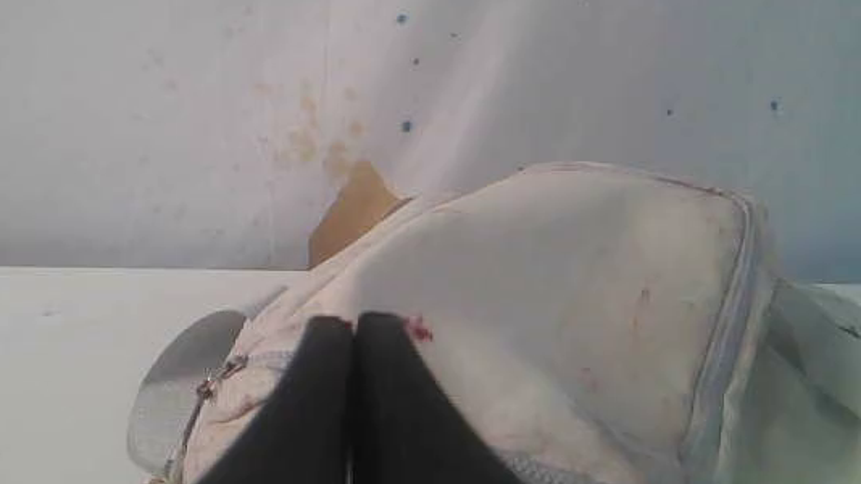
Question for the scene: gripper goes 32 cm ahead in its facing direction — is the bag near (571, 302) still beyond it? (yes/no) No
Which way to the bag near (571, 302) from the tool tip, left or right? Right
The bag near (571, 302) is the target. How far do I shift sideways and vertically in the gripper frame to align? 11.1 cm right; 13.6 cm down
